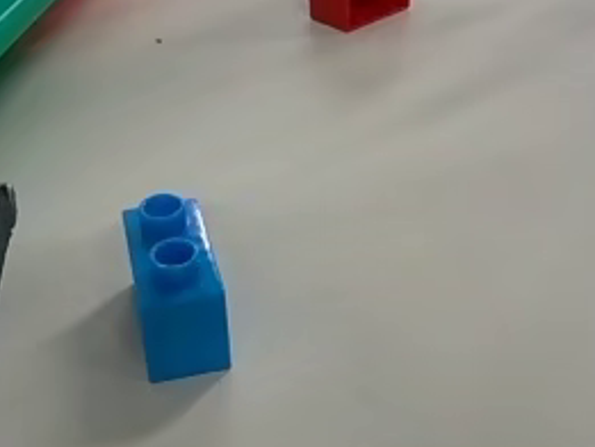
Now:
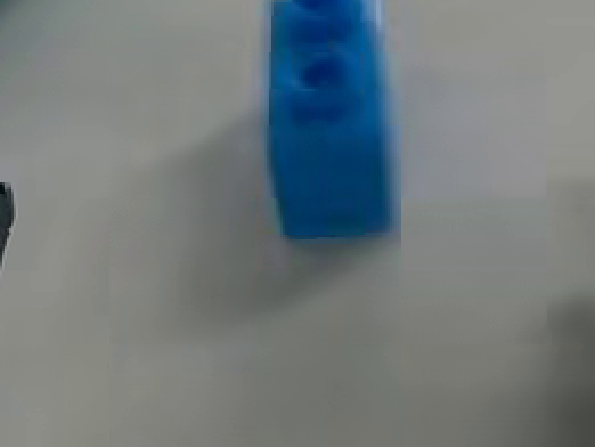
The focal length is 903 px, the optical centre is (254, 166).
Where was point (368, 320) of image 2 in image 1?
[219, 433]
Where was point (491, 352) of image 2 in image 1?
[308, 440]
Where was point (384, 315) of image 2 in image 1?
[230, 428]
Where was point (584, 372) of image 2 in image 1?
[371, 441]
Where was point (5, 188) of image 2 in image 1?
on the gripper
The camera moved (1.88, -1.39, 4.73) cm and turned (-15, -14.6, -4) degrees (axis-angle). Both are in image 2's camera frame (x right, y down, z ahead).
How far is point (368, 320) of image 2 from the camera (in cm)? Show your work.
In image 1: (219, 433)
Lens distortion: small
Corrected for the turn = (219, 433) rotated by (15, 14.6, 4) degrees = (440, 196)
Disparity in y = 196 - 320 = -124 px
Pixels from centre = 196 - 166 = 30 px
Depth = (focal length * move down - pixels from centre * move ahead) / disparity = (903 * (-1.39) - 30 * 4.73) / (-124) = (-1255.17 - 141.9) / (-124) = -1397.07 / (-124) = 11.3 cm
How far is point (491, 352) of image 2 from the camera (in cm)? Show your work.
In image 1: (308, 440)
Lens distortion: small
Corrected for the turn = (308, 440) rotated by (15, 14.6, 4) degrees = (529, 212)
Disparity in y = 212 - 352 = -140 px
Pixels from centre = 212 - 166 = 46 px
Depth = (focal length * move down - pixels from centre * move ahead) / disparity = (903 * (-1.39) - 46 * 4.73) / (-140) = (-1255.17 - 217.58) / (-140) = -1472.75 / (-140) = 10.5 cm
